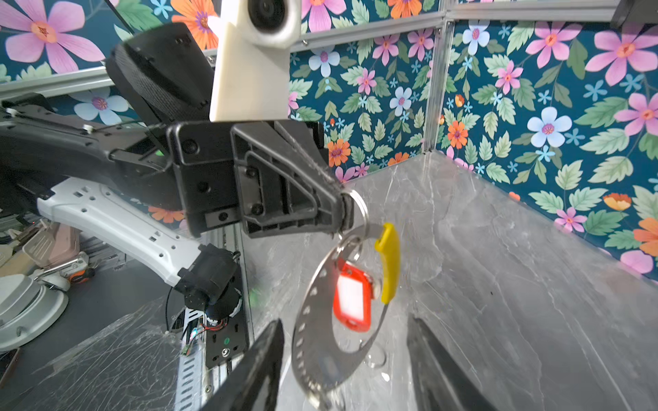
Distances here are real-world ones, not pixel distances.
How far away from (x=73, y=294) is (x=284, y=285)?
498 mm

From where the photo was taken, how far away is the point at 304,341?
108 millimetres

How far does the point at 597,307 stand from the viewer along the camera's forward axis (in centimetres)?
41.3

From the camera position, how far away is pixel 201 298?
0.388m

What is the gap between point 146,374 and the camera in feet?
1.312

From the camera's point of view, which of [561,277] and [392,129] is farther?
[392,129]

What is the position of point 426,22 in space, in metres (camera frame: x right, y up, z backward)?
(0.233, 0.472, -0.662)

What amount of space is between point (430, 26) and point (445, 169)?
1.311 feet

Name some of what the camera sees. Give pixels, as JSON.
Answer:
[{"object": "red-tagged key", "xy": [351, 299]}, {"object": "keyring", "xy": [307, 312]}, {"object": "yellow sleeve", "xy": [390, 263]}]

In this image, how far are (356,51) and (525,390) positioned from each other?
2.471 feet

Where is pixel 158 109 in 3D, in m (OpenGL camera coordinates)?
(-0.141, 0.063, -0.174)

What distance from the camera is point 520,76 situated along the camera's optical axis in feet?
1.849

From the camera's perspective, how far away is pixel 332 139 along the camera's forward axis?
0.750m

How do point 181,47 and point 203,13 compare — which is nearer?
point 181,47

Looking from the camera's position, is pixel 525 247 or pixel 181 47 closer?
pixel 181 47

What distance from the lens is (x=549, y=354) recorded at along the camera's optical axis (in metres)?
0.369

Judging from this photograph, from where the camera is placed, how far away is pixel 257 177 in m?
0.133

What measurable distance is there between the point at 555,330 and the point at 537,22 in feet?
1.929
